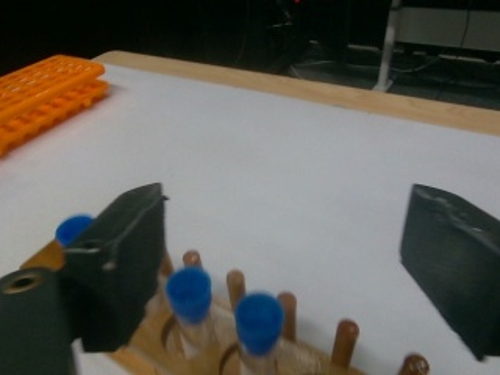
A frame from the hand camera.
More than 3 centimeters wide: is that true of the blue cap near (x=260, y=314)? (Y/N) N
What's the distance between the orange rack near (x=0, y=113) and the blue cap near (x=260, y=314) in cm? 45
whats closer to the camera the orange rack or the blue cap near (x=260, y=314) blue cap
